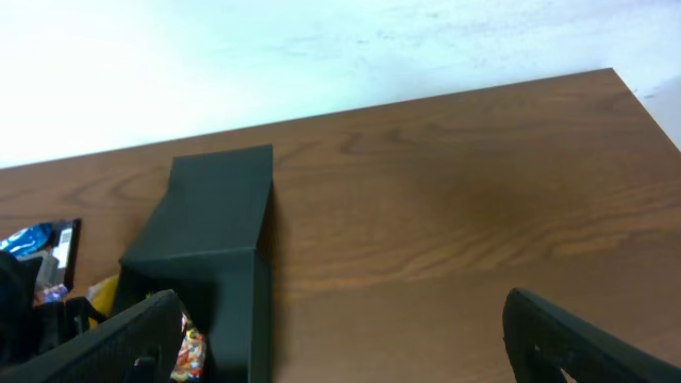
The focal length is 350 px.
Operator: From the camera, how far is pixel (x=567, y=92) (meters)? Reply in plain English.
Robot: Relative to the camera, pixel (x=567, y=92) sits at a depth of 0.658 meters.
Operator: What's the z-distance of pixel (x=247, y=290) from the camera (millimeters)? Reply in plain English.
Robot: The z-distance from the camera to pixel (x=247, y=290) is 526 millimeters.
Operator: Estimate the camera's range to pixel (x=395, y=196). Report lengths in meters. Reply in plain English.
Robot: Pixel (x=395, y=196) has a depth from the camera of 0.584 meters.
